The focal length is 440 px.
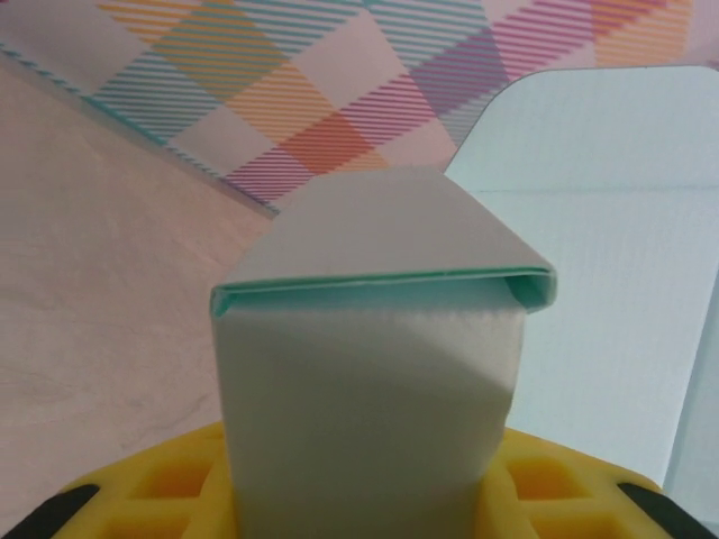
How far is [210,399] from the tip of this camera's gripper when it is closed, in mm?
367

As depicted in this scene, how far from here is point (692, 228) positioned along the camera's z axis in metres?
0.157

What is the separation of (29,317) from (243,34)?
0.290m

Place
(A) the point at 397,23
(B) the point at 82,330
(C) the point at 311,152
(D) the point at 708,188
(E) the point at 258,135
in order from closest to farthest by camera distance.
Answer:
1. (D) the point at 708,188
2. (B) the point at 82,330
3. (A) the point at 397,23
4. (E) the point at 258,135
5. (C) the point at 311,152

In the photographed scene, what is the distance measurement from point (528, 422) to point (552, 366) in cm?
2.5

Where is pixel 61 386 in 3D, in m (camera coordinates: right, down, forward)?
(-0.207, 0.082, 0.310)

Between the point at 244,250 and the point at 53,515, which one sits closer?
the point at 53,515

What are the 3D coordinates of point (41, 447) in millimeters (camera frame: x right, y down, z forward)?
(-205, 116, 287)

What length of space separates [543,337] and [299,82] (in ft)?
1.235

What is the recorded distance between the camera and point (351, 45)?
422 mm

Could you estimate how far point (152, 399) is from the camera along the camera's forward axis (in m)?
0.368

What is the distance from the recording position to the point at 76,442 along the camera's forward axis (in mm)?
307

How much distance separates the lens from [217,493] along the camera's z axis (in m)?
0.060

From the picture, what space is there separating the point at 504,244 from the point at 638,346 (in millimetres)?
150

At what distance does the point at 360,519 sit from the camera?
0.217ft

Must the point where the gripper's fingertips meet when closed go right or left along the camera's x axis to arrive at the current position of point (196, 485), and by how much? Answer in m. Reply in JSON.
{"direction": "left", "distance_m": 0.025}

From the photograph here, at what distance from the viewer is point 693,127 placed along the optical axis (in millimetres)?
139

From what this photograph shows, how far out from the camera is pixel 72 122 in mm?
387

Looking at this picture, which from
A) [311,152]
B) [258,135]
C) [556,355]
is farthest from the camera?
[311,152]

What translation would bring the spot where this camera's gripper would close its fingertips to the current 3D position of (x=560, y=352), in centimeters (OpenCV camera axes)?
(8.3, -0.2, 8.5)

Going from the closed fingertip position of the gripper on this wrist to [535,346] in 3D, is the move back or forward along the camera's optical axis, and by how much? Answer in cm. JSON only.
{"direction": "forward", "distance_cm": 8.4}

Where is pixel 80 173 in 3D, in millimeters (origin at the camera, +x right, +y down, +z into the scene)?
(-236, -84, 378)

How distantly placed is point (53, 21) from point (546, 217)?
0.411 metres

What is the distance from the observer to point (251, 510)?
2.50 inches

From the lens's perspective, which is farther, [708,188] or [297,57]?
[297,57]

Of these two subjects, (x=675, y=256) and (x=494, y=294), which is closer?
(x=494, y=294)

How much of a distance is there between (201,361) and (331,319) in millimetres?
408
